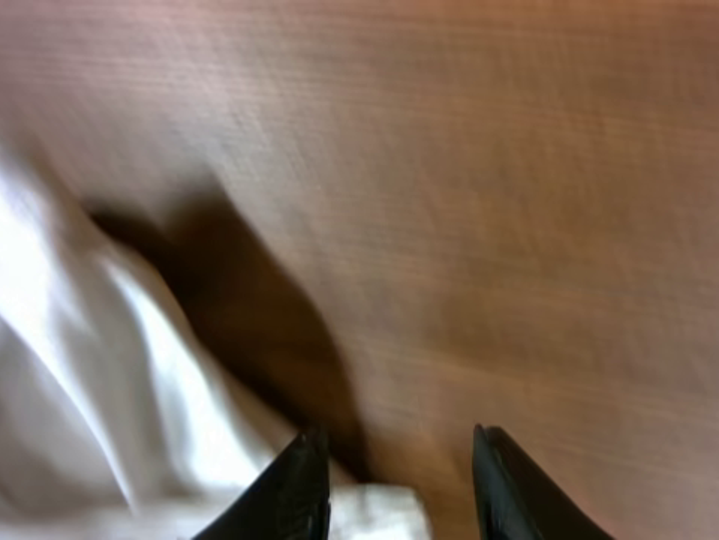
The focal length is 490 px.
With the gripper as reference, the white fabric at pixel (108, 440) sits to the left.
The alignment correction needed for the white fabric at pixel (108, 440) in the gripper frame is 9 centimeters left and 3 centimeters down.
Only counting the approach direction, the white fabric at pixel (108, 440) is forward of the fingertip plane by 3 centimeters.
